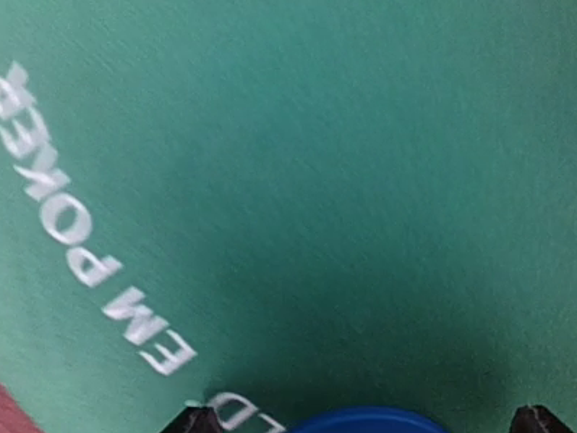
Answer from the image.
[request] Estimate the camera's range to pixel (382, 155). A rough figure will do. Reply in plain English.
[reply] About 0.09 metres.
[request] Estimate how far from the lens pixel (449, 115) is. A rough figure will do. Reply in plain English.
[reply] About 0.08 metres.
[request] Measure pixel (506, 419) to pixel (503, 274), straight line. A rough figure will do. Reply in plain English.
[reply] roughly 0.04 metres
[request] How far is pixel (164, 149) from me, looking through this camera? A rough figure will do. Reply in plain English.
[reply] Looks like 0.09 metres.
